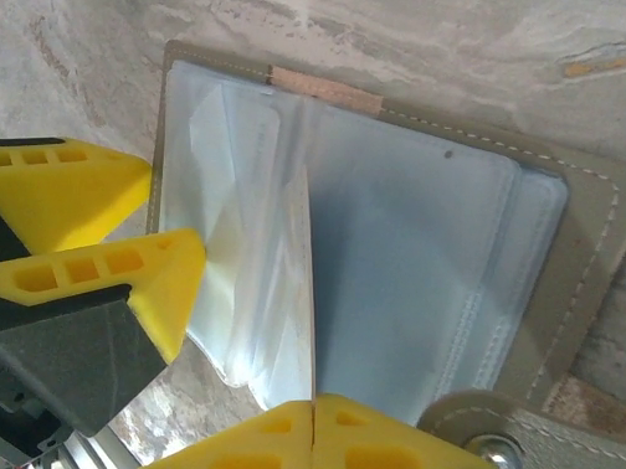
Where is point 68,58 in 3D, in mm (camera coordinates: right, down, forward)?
(-133, -96, 262)

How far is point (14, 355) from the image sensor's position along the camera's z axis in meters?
0.12

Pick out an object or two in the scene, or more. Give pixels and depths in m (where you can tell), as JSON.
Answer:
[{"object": "card holder", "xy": [598, 207], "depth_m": 0.090}, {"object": "thin pale credit card", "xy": [306, 274]}]

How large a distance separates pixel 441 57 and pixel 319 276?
0.07 m

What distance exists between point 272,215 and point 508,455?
0.09 m

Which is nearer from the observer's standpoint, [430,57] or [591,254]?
[591,254]

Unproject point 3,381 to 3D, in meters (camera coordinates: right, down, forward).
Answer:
(-0.083, 0.039, 0.127)

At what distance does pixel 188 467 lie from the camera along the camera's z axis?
0.07 meters

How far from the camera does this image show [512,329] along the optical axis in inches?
4.08

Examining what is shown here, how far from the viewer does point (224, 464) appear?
7.1 centimetres

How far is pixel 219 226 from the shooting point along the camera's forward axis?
167 millimetres

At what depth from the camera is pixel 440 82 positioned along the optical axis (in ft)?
0.36

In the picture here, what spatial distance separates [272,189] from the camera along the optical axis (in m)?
0.15

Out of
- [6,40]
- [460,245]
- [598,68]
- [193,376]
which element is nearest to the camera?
[598,68]

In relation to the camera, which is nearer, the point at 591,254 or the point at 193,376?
the point at 591,254

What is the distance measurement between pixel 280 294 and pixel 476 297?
0.06 meters

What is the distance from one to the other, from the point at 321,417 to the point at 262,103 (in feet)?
0.32

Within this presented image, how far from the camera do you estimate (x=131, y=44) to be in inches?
8.34
